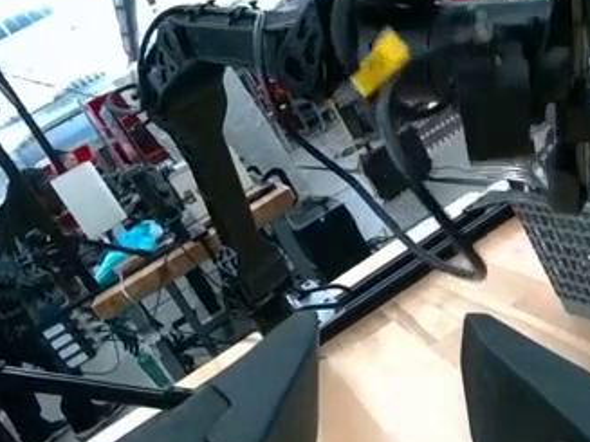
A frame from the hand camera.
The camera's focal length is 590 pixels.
Prompt: How far into the scene is the spot at pixel (511, 47), counting from the camera? Answer in cm.
Response: around 29.2 cm

Prompt: Camera distance of the spot at pixel (585, 273)? Answer in cm.
Response: around 48.8 cm

Prompt: How far from the spot at pixel (511, 47) is the spot at pixel (40, 309)? Answer in cm.
Response: around 239.1 cm

Prompt: Is the spot at pixel (94, 31) further away from the camera than the spot at pixel (415, 322)? (Y/N)
Response: Y

Prompt: In terms of distance from the camera, does the spot at pixel (40, 309) exceed the spot at pixel (412, 307)? (Y/N)
Response: Y

Prompt: What is the distance between the camera and the spot at pixel (55, 385)? Answer in cm.
Response: around 73.1 cm

Prompt: The spot at pixel (585, 273) is how far from the spot at pixel (94, 31)? Answer in cm.
Response: around 477.4 cm

